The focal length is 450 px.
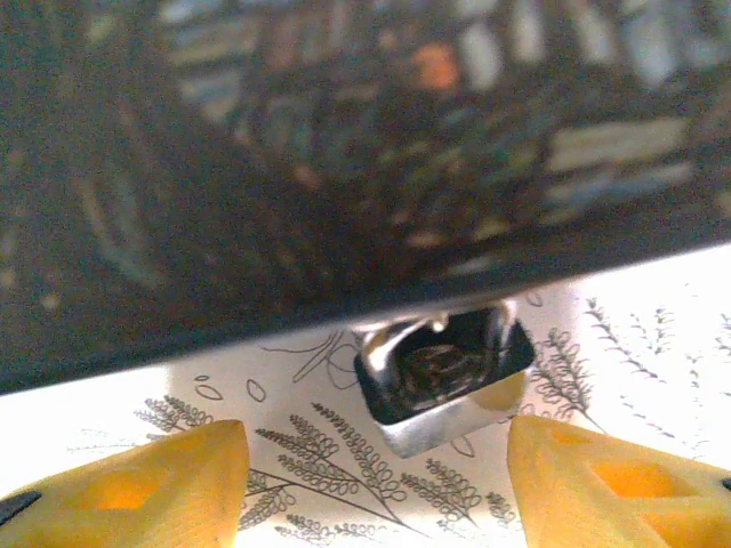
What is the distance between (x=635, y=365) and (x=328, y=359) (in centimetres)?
7.1

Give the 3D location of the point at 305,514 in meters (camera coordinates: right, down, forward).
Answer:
(-0.014, 0.053, 0.098)

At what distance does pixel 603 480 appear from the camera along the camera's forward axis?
0.071 m

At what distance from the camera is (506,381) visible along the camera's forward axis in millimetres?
80

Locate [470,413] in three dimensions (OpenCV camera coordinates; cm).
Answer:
(1.9, 2.6, 8.4)

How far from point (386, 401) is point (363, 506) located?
0.038 m

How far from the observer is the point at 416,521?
9.9 cm

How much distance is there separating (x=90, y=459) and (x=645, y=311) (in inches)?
5.10

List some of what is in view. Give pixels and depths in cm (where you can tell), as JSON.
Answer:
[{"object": "floral worktop", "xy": [287, 457], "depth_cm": 9.8}, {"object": "dark blue swirl-painted box", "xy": [343, 148]}, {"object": "padlock", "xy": [439, 376], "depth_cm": 7.8}]

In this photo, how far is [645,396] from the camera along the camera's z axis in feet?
0.335

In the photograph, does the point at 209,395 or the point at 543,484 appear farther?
the point at 209,395

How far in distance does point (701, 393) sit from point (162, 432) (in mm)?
123

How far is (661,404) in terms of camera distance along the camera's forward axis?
10.2 cm

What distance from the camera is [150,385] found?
0.097 meters

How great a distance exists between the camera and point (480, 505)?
100 mm

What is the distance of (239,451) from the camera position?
0.089 m

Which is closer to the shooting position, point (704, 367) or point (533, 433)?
point (533, 433)

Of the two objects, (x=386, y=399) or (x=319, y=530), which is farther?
(x=319, y=530)
